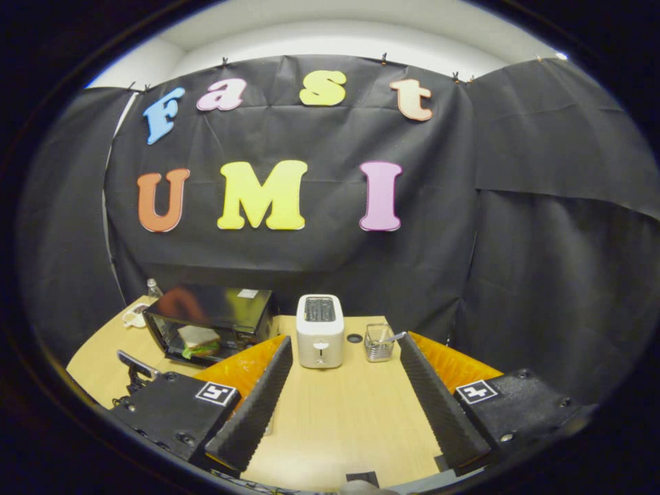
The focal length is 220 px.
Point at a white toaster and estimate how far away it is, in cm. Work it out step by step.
Pixel: (318, 311)
Opposite edges: (296, 331), (344, 331)
Size in the image = 344 - 296 = 48 px
Actual size ≈ 11.6 cm
Depth = focal length * actual size / size in the image = 220 * 11.6 / 48 = 53.2 cm
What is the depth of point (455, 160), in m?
0.812
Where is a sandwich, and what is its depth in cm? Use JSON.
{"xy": [199, 337], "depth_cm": 47.6}
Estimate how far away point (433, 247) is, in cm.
88.8
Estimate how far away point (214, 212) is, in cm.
77.7
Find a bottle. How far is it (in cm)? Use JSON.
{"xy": [150, 282], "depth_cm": 52.9}
